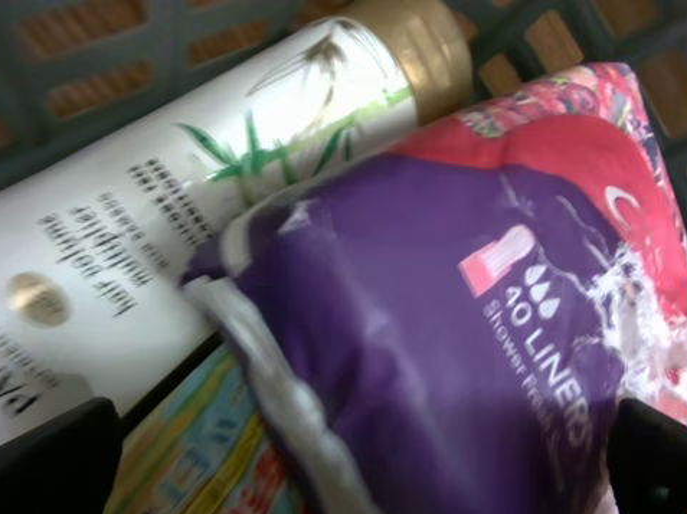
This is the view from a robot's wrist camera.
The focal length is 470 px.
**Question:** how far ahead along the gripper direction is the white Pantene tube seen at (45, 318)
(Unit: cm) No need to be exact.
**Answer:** around 1 cm

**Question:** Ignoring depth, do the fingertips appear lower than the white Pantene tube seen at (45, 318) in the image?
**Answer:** yes

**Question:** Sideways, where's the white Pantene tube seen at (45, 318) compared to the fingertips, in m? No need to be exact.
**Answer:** left: 0.06 m

